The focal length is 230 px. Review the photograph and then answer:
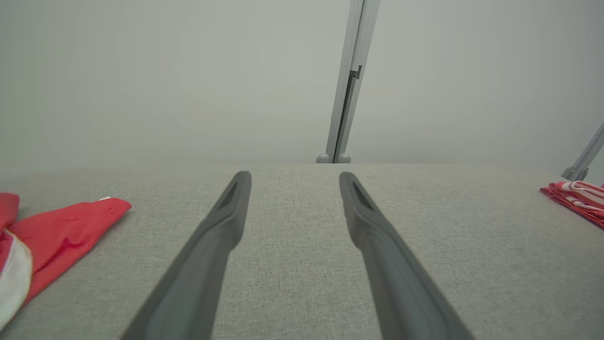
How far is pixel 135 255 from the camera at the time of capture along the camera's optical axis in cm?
20.6

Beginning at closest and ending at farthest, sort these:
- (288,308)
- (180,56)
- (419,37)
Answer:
1. (288,308)
2. (180,56)
3. (419,37)

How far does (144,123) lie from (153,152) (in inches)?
3.32

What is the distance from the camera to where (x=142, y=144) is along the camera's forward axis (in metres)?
0.619

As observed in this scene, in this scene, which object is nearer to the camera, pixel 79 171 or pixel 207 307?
pixel 207 307

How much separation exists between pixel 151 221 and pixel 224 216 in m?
0.219

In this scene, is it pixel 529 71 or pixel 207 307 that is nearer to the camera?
pixel 207 307

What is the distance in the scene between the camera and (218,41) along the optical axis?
53.0cm

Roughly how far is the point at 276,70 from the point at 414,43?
37.0cm

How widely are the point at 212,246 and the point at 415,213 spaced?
282 mm

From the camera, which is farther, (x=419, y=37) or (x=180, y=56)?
(x=419, y=37)

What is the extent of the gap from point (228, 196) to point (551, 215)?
470 mm

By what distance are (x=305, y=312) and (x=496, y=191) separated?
37.8 cm

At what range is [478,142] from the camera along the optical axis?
30.62 inches

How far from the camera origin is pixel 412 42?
59.2cm

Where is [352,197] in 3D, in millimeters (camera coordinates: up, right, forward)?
(-12, 20, 88)

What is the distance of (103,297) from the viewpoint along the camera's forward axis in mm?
170

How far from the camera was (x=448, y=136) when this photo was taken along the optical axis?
751mm

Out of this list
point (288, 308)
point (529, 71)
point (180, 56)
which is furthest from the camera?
point (529, 71)

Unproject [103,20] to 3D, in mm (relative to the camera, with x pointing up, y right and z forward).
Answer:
(316, -430, 474)

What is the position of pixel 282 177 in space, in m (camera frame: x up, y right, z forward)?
(-0.019, -0.028, 0.354)

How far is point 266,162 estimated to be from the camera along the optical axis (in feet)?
2.304

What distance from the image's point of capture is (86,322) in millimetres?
154
